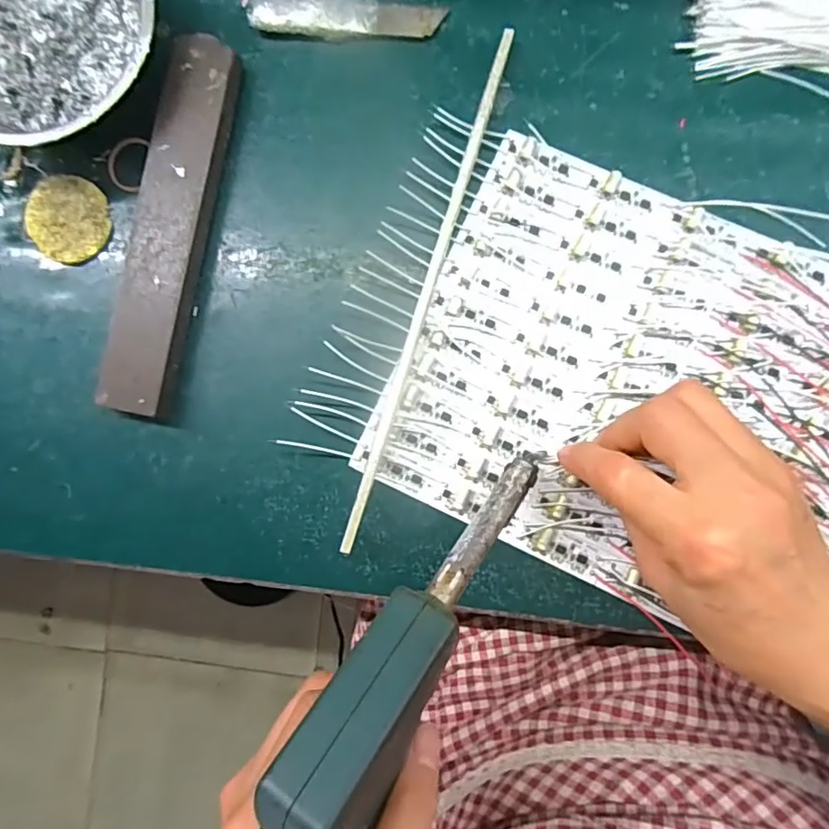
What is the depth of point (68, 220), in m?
0.302
